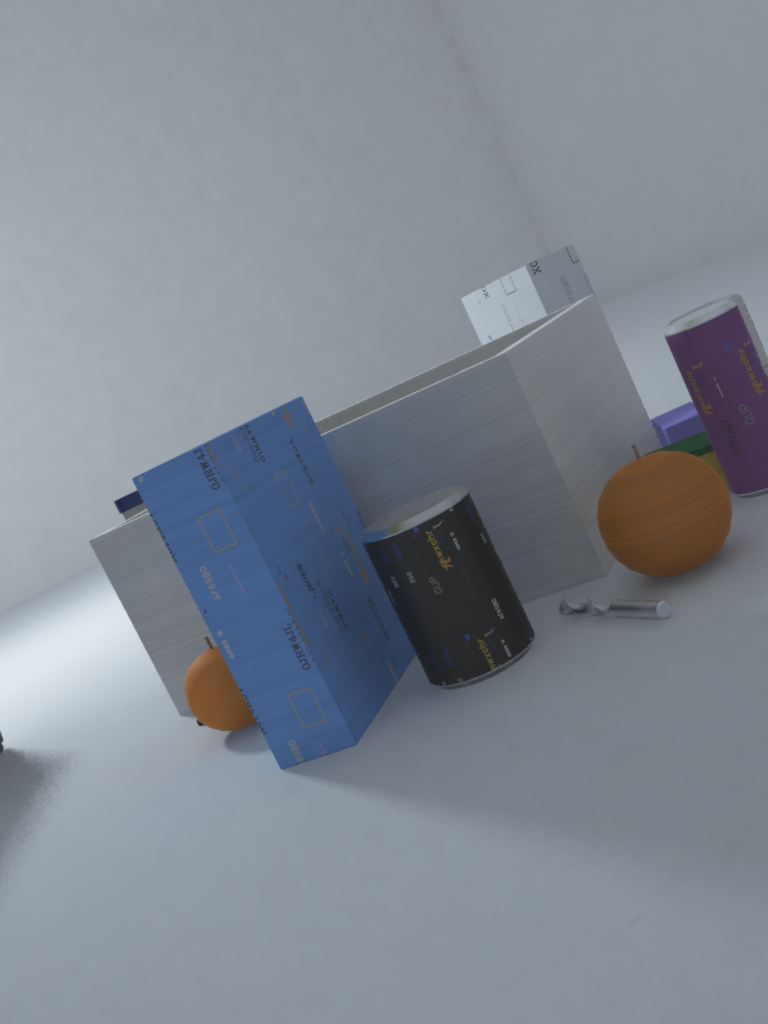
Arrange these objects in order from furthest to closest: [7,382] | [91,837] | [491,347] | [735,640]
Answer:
1. [7,382]
2. [491,347]
3. [91,837]
4. [735,640]

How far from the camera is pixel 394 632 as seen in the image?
2.511 ft

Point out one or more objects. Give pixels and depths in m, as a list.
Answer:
- box (282, 579): 0.651 m

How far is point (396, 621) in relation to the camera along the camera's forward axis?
77.5cm

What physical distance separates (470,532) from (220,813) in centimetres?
22.6

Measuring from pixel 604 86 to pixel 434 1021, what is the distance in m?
3.84

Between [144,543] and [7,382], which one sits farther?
[7,382]

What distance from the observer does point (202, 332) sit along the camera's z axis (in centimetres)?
364.3

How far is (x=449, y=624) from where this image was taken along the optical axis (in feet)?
2.15

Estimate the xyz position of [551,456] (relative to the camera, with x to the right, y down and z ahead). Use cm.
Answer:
(11.4, -3.8, 74.2)

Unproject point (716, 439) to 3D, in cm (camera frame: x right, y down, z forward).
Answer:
(23.6, -5.1, 77.2)

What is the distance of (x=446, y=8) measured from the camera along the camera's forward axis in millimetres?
4193

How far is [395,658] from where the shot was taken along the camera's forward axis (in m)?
0.75

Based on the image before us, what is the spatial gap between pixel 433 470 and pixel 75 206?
3045 mm

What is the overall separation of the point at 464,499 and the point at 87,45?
134.42 inches

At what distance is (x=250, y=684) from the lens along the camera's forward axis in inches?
26.26

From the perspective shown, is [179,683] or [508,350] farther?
[179,683]

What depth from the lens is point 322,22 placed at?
3962mm
